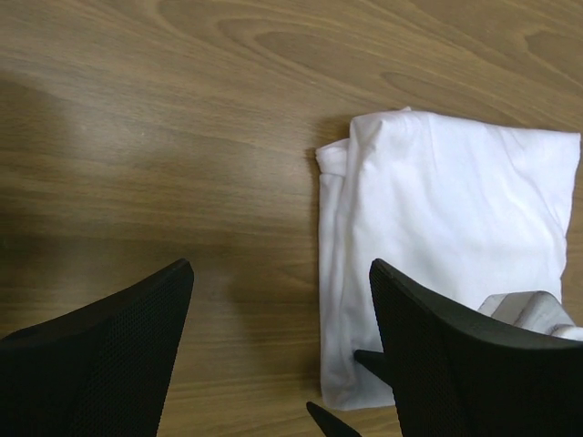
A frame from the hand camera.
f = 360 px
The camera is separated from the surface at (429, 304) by four inches.
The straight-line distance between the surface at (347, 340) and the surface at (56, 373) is nine inches.
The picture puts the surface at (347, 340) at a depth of ten inches.
